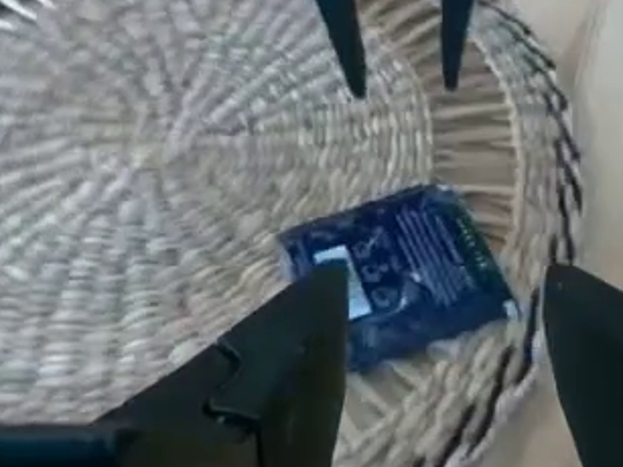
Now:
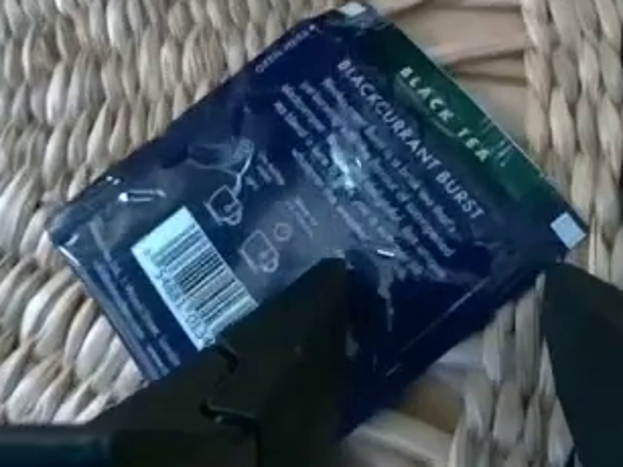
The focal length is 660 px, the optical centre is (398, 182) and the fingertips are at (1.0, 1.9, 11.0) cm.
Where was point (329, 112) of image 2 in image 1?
[420, 226]
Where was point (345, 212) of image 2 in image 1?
[415, 268]
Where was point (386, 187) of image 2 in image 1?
[436, 264]
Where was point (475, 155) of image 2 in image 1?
[479, 265]
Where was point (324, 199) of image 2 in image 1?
[407, 260]
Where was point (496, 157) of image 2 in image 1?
[487, 268]
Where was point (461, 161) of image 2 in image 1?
[472, 265]
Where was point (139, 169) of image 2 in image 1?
[322, 224]
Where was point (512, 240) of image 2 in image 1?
[483, 304]
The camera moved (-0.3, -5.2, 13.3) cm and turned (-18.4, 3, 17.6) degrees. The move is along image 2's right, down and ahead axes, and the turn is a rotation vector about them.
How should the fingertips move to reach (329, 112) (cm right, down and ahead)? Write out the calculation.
Same point in image 1: (420, 226)
Lens distortion: small
Without the rotation = (420, 226) rotated by (18.4, -3, -17.6) degrees = (365, 10)
Shift in y = 10 - 112 = -102 px
Pixels from centre = 10 - 182 = -172 px
Depth = (focal length · move down - pixels from centre · move ahead) / shift = (660 · (-5.2) - (-172) · 13.3) / (-102) = (-3432 - (-2287.6)) / (-102) = -1144.4 / (-102) = 11.2 cm
Right of the camera = (x - centre x) · depth / focal length = (329 - 398) · 11.2 / 660 = -1.2 cm
Down from the camera = (y - centre y) · depth / focal length = (112 - 182) · 11.2 / 660 = -1.2 cm
From the fingertips = (right, down, depth) - fingertips = (-1.2, -1.2, 11.2) - (1.0, 1.9, 11.0) = (-2.2, -3.1, 0.2) cm
Between the fingers? no
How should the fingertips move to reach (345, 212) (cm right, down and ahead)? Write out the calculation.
Same point in image 1: (415, 268)
Lens distortion: small
Without the rotation = (415, 268) rotated by (18.4, -3, -17.6) degrees = (373, 53)
Shift in y = 53 - 212 = -159 px
Pixels from centre = 53 - 182 = -129 px
Depth = (focal length · move down - pixels from centre · move ahead) / shift = (660 · (-5.2) - (-129) · 13.3) / (-159) = (-3432 - (-1715.7)) / (-159) = -1716.3 / (-159) = 10.8 cm
Right of the camera = (x - centre x) · depth / focal length = (345 - 398) · 10.8 / 660 = -0.9 cm
Down from the camera = (y - centre y) · depth / focal length = (212 - 182) · 10.8 / 660 = 0.5 cm
From the fingertips = (right, down, depth) - fingertips = (-0.9, 0.5, 10.8) - (1.0, 1.9, 11.0) = (-1.9, -1.4, -0.2) cm
Between the fingers? maybe
